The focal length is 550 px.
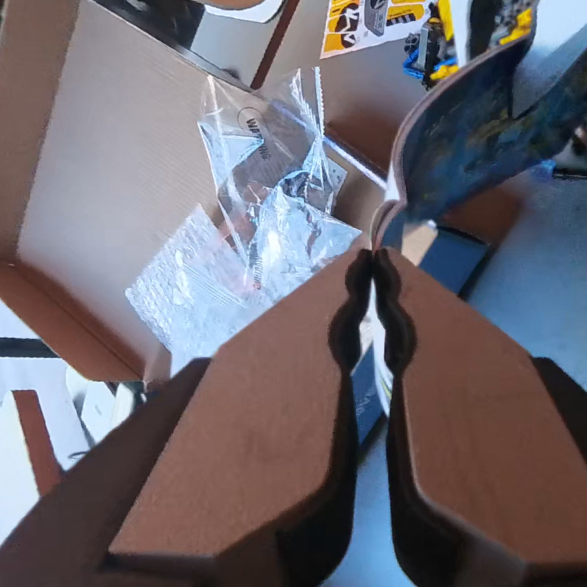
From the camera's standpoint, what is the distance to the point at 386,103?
44.1cm

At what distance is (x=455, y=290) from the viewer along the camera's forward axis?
35.1 centimetres

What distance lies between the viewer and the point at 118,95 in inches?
21.31

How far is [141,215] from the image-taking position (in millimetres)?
554

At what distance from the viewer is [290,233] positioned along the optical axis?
0.426 metres

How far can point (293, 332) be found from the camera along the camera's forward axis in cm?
10.2

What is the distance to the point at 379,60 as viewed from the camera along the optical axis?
452mm

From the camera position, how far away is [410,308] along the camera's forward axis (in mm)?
105
